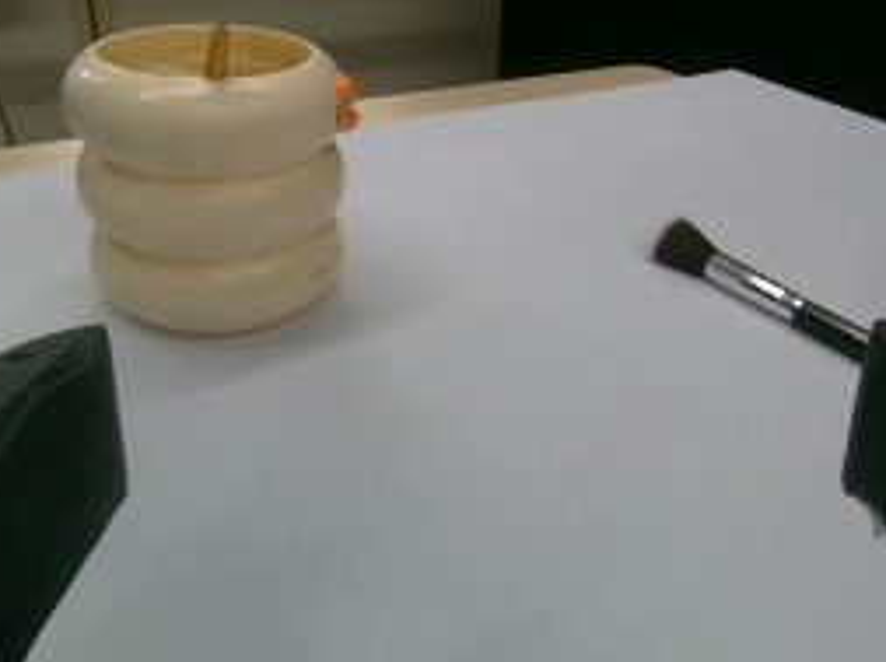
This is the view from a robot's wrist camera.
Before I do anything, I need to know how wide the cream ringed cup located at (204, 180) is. 9.8 cm
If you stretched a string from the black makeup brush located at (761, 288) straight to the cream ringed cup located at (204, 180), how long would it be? 24.4 cm
